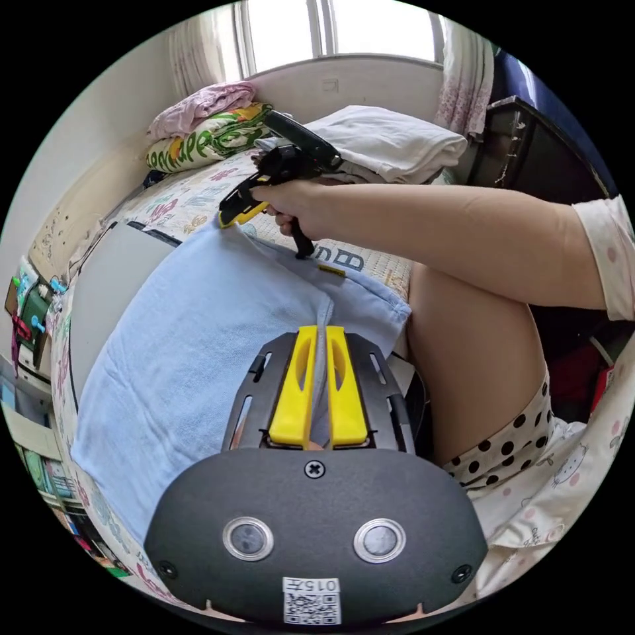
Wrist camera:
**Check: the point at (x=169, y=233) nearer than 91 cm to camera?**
Yes

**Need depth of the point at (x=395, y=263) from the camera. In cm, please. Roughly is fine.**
36 cm

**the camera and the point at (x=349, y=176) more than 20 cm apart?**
Yes

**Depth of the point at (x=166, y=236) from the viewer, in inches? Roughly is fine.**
18 in

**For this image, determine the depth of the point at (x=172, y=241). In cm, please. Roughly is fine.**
44 cm

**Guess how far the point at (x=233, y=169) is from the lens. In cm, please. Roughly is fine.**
73 cm

